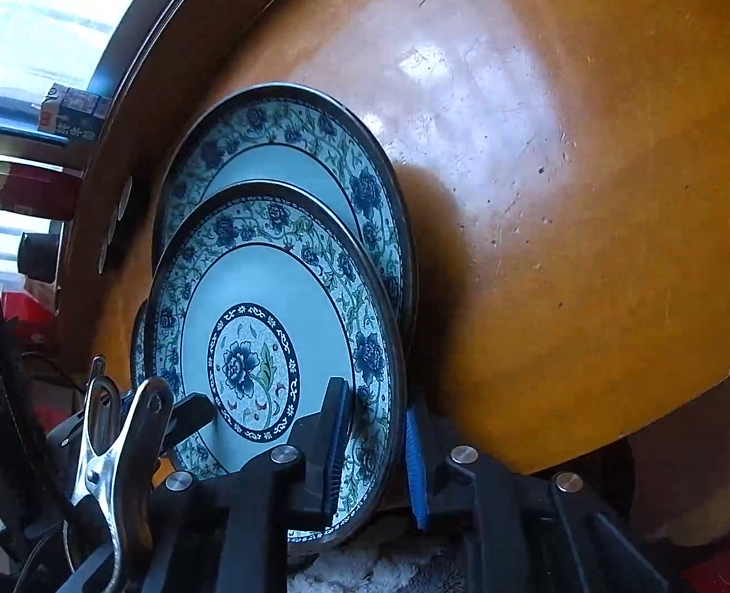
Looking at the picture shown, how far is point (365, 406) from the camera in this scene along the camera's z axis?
123 millimetres

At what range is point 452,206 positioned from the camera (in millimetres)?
132

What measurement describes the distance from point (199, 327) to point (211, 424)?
58 millimetres

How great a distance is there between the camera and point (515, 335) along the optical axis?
0.369 feet

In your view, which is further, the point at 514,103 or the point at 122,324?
the point at 122,324

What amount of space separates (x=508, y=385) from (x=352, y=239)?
0.248 ft

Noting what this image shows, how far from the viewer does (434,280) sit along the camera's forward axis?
134mm

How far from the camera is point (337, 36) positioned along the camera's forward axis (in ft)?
0.609

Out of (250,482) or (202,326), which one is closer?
(250,482)

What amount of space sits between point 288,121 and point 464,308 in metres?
0.114

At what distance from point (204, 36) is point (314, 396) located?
35.3 cm

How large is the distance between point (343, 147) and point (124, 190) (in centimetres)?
40.1

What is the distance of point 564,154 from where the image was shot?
10.5 cm

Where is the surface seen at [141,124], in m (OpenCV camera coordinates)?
(-0.262, -0.201, 0.306)

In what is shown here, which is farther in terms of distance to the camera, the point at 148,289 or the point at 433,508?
the point at 148,289

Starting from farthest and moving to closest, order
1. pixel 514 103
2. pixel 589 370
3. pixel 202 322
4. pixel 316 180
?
pixel 202 322, pixel 316 180, pixel 514 103, pixel 589 370

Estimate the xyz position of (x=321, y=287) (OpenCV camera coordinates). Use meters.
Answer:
(-0.018, -0.004, 0.145)

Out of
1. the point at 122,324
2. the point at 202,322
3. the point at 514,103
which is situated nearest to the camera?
the point at 514,103

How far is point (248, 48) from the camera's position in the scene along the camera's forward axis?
0.256m

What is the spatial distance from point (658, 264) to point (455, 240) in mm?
78

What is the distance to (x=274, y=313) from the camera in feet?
0.526

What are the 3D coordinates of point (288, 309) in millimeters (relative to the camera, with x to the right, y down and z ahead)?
(-35, 6, 156)

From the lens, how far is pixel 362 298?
12.7cm
